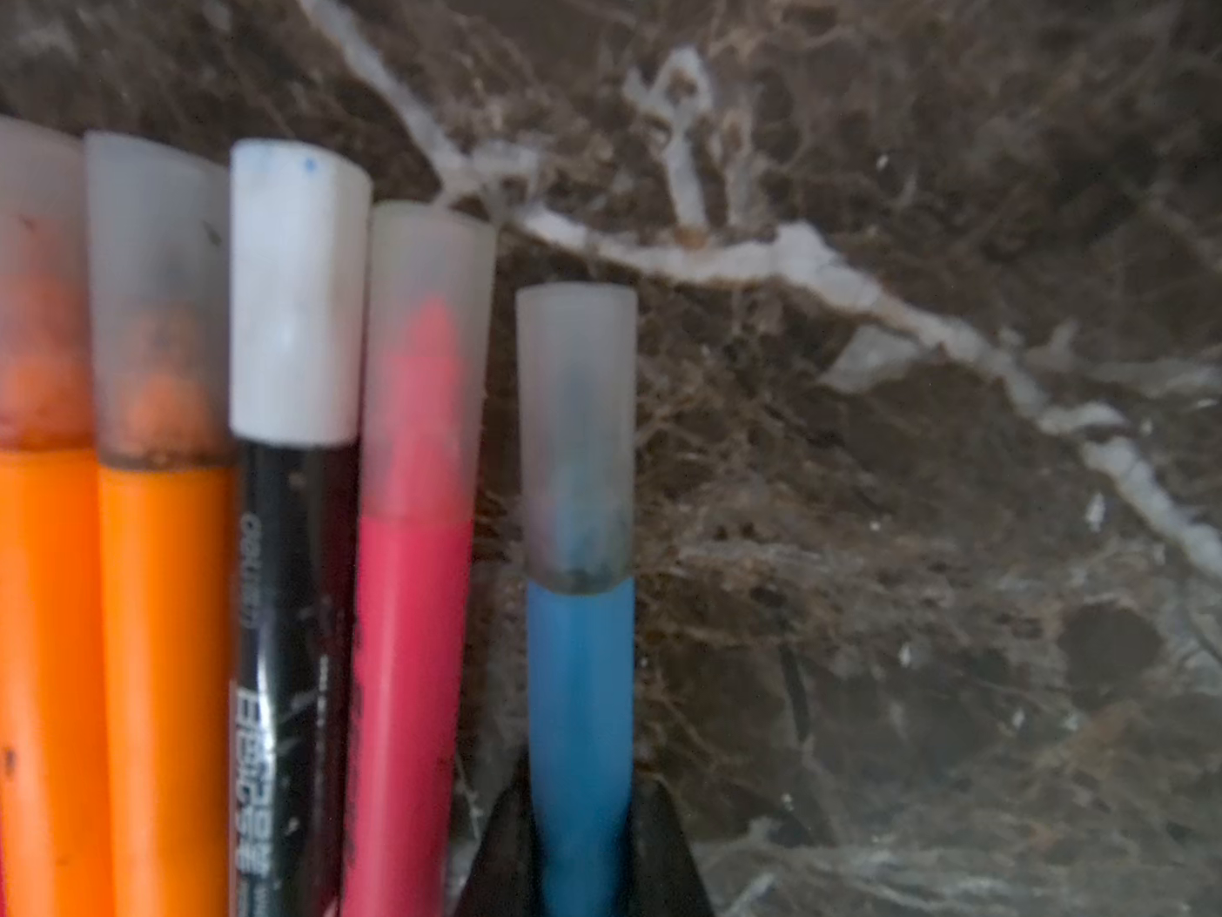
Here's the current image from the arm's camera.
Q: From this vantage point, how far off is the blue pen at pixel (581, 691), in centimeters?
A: Maybe 7.7 centimeters.
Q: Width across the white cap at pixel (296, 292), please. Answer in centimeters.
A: It's about 1.6 centimeters across.
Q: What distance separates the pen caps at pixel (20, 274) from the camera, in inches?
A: About 2.7 inches from the camera.
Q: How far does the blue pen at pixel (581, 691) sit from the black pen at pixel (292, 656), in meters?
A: Roughly 0.038 meters.
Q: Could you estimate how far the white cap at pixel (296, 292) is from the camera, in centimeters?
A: About 6.8 centimeters from the camera.
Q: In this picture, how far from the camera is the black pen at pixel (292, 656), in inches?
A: Looks like 3.0 inches.
